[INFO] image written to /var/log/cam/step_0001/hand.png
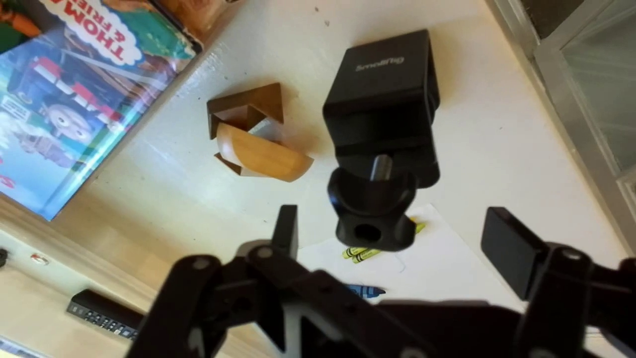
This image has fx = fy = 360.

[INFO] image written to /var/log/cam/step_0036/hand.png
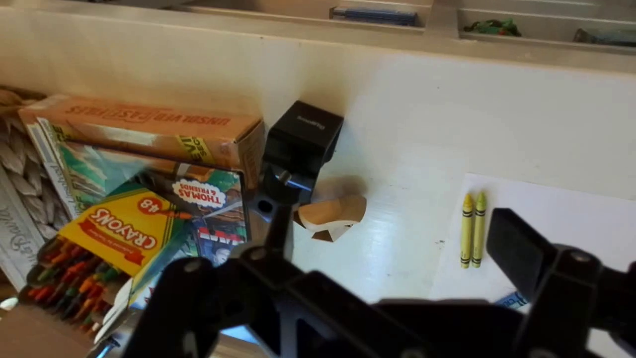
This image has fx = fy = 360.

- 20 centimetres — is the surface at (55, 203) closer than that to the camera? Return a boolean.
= False
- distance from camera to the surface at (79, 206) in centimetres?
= 42.8
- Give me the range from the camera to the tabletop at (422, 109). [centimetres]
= 30.8
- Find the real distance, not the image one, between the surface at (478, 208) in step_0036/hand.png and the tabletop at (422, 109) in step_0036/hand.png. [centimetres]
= 10.8
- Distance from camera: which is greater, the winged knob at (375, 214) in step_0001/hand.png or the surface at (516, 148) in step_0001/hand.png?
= surface at (516, 148) in step_0001/hand.png
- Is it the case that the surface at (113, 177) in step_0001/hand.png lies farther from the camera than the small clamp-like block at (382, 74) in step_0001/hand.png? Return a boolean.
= True
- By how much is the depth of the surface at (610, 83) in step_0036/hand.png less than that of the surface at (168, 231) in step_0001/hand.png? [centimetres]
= 16.1
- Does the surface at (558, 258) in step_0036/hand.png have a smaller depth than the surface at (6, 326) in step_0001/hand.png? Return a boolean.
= True
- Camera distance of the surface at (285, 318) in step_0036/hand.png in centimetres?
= 9.6
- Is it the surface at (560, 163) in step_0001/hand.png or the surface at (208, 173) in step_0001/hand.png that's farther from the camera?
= surface at (208, 173) in step_0001/hand.png
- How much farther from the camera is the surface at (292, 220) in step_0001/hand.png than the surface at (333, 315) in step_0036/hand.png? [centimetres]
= 5.8
